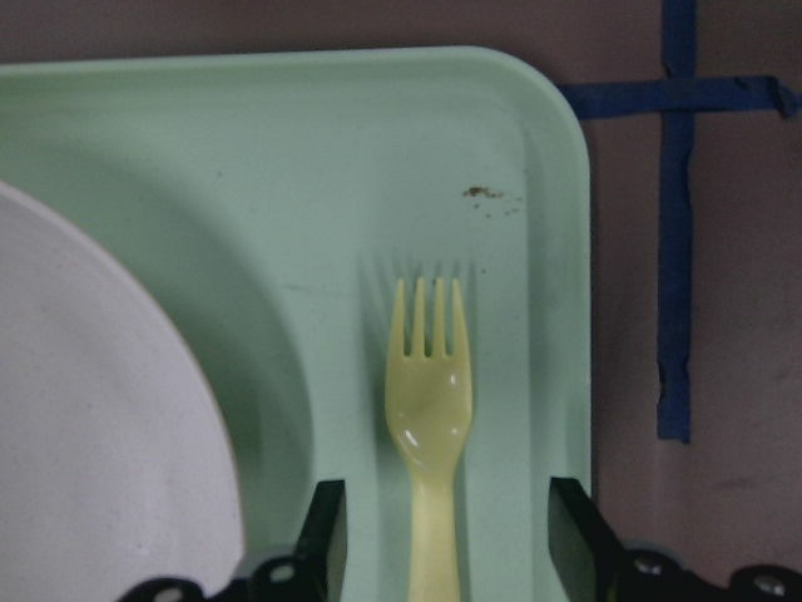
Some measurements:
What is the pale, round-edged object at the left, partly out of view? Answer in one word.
Plate
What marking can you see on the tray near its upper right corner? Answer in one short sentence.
There is a small brown smudge with a few specks around it.
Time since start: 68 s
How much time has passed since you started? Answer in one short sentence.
68 seconds have passed since I started.
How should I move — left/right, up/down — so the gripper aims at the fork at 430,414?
It needs 0.4 centimetres left and 2.3 centimetres up.
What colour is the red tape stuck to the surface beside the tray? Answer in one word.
Blue
